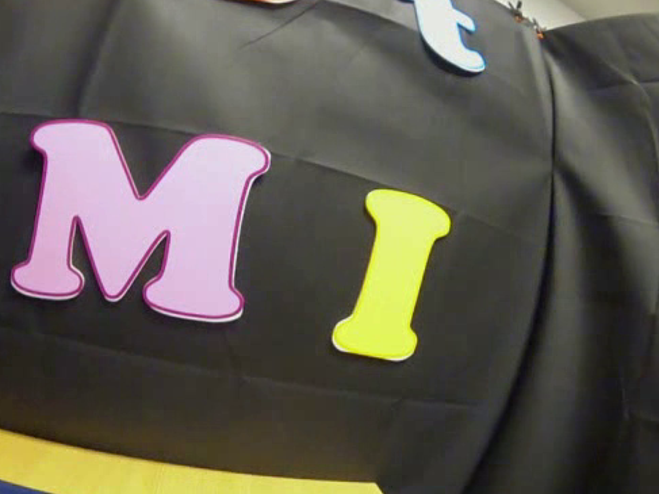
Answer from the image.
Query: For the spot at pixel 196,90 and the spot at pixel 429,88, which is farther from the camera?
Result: spot at pixel 429,88
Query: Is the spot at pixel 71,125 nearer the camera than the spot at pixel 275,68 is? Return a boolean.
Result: True
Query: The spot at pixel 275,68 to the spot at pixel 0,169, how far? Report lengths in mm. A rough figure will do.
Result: 464
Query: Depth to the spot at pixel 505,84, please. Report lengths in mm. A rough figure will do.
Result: 837
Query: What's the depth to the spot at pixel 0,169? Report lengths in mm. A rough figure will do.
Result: 502
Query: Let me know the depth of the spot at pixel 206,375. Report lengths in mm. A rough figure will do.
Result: 610
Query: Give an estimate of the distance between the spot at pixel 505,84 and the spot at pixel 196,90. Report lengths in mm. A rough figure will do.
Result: 649
